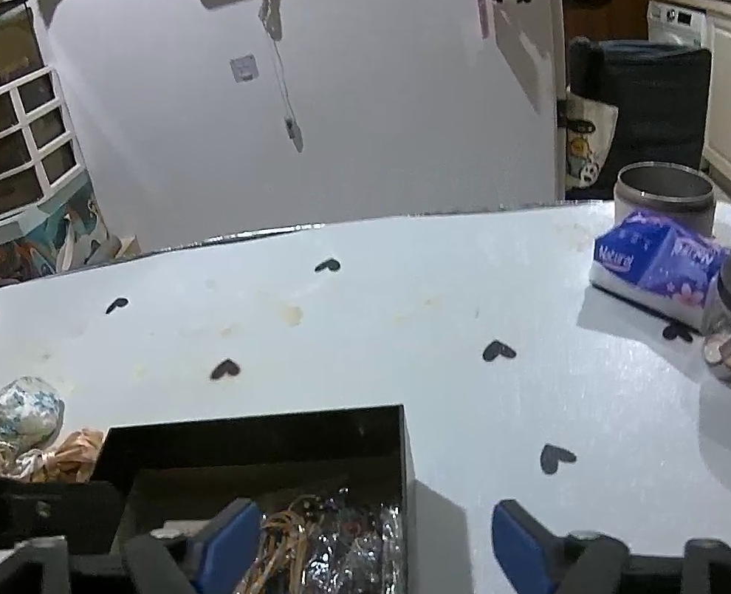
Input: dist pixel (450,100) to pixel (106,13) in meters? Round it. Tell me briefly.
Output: About 0.81 meters.
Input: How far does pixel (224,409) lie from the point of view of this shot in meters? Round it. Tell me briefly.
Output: Close to 0.43 meters.
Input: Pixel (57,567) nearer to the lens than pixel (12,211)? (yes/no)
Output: Yes
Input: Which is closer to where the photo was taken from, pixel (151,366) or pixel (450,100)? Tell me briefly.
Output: Should be pixel (151,366).
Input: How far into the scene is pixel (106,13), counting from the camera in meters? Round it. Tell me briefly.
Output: Approximately 1.04 meters.
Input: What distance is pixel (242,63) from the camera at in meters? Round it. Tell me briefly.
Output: That's 1.12 meters.
